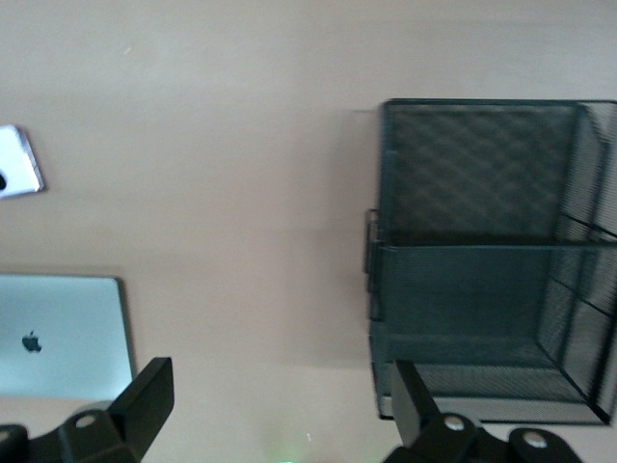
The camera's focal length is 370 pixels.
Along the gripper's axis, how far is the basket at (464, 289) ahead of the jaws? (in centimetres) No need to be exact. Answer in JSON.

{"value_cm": 34}

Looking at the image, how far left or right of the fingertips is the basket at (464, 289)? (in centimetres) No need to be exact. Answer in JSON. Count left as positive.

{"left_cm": -23}

